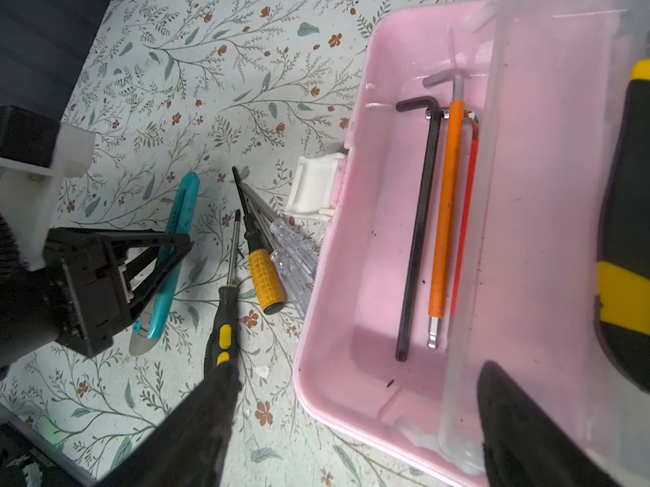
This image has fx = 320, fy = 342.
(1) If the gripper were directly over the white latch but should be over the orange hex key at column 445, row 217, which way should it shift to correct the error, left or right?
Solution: Right
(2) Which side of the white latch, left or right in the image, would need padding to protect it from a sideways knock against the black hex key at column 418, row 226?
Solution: Right
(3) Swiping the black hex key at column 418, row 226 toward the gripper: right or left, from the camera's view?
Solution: Left
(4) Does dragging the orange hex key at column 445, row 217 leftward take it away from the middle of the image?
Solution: No
